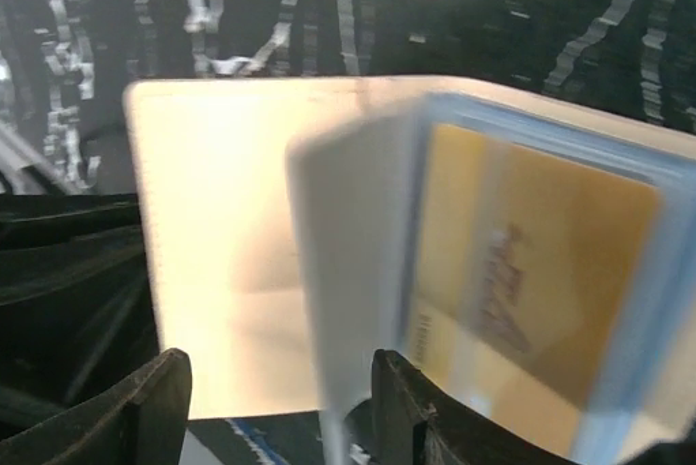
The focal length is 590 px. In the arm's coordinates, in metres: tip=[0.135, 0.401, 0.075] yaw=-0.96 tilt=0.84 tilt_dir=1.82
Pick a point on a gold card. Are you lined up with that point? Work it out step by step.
Gold card: at (537, 220)
Going straight down, the gripper lands at: (332, 326)
Offset right in the image: about 0.040 m
Offset up in the image: about 0.039 m
Image right, in the arm's axes = (cos(yaw), sin(yaw)) = (cos(-0.96), sin(-0.96)) = (0.574, -0.819)
Image up, in the arm's axes = (-sin(yaw), cos(yaw)) = (0.819, 0.574)
Move = offset right * image right + offset up * image up = 0.040 * (0.574, -0.819) + 0.039 * (0.819, 0.574) = (0.055, -0.010) m
Target = tip + move = (0.135, 0.401) + (0.055, -0.010) = (0.190, 0.391) m
Length of the move = sqrt(0.055^2 + (-0.010)^2) = 0.056 m
Lined up (within 0.02 m)? 0.056 >= 0.02, so no
